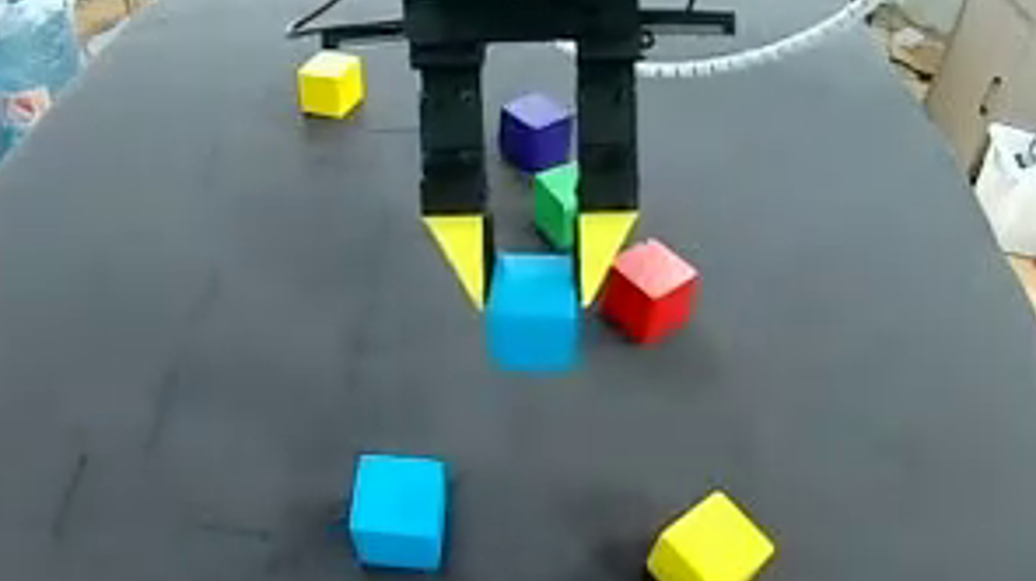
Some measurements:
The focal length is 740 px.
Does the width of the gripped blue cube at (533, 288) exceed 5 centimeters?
no
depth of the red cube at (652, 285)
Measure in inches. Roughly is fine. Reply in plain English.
The camera is separated from the red cube at (652, 285) by 13 inches.
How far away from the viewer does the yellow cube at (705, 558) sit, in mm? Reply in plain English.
The range from the camera to the yellow cube at (705, 558) is 243 millimeters.
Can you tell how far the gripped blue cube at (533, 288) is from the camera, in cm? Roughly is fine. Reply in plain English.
From the viewpoint of this photo, the gripped blue cube at (533, 288) is 26 centimeters away.
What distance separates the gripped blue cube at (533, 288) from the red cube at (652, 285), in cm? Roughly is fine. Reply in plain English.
The actual distance between the gripped blue cube at (533, 288) and the red cube at (652, 285) is close to 8 centimeters.
